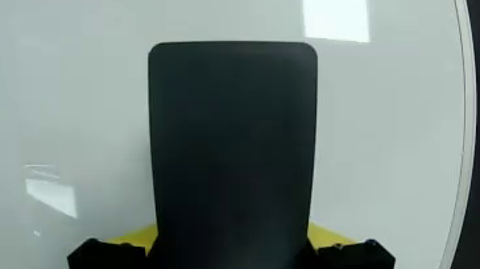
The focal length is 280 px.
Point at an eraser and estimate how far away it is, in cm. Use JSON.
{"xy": [232, 187], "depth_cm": 7.9}
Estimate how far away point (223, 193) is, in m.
0.080
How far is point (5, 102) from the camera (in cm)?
18.0
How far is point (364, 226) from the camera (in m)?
0.174
